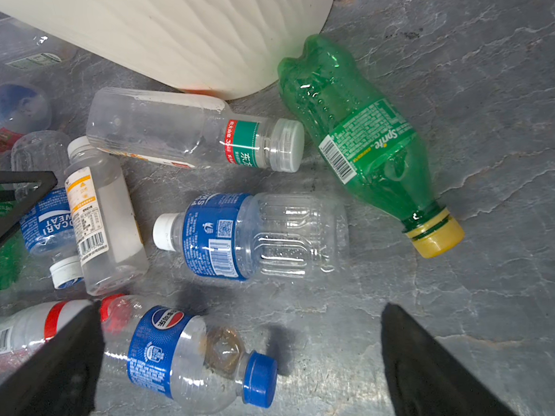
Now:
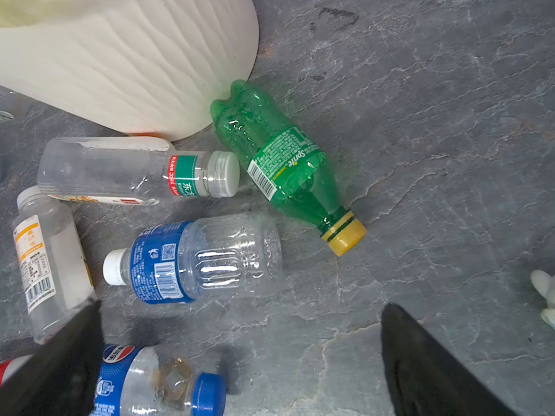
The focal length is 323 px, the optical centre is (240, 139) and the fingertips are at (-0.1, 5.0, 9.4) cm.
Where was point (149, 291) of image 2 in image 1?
[202, 265]
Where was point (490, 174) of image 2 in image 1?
out of view
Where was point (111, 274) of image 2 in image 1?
[162, 239]
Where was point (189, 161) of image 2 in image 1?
[249, 128]
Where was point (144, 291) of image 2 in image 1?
[196, 265]
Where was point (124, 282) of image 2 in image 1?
[173, 249]
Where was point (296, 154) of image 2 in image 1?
[385, 134]
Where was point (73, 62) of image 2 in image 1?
[126, 8]
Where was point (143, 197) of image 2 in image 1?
[196, 163]
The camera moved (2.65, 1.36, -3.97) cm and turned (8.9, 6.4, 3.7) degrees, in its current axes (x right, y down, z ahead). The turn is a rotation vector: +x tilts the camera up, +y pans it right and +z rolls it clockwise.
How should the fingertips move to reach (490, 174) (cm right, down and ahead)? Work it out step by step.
In image 1: out of view, so can't triangulate
Estimated depth ≈ 25.4 cm
Right of the camera = (x - centre x) · depth / focal length = (490 - 240) · 25.4 / 323 = 19.7 cm
Down from the camera = (y - centre y) · depth / focal length = (174 - 139) · 25.4 / 323 = 2.8 cm
From the fingertips = (right, down, depth) - fingertips = (19.7, 2.8, 25.4) - (-0.1, 5.0, 9.4) = (19.8, -2.2, 16.0) cm
If I closed now, would that point be between the fingertips? no
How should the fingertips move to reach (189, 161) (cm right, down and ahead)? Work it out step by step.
In image 1: (249, 128)
Lens distortion: small
With the camera's turn undone = (249, 128) rotated by (-8.9, -6.4, -3.7) degrees = (214, 179)
Parallax in x = 214 - 189 = 25 px
Pixels from centre = 214 - 240 = -26 px
Depth = (focal length · move right - pixels from centre · move ahead) / parallax = (323 · 2.65 - (-26) · (-3.97)) / 25 = (855.95 - 103.22) / 25 = 752.73 / 25 = 30.1 cm
Right of the camera = (x - centre x) · depth / focal length = (189 - 240) · 30.1 / 323 = -4.8 cm
Down from the camera = (y - centre y) · depth / focal length = (161 - 139) · 30.1 / 323 = 2.1 cm
From the fingertips = (right, down, depth) - fingertips = (-4.8, 2.1, 30.1) - (-0.1, 5.0, 9.4) = (-4.7, -2.9, 20.7) cm
If I closed now, would that point be between the fingertips? no
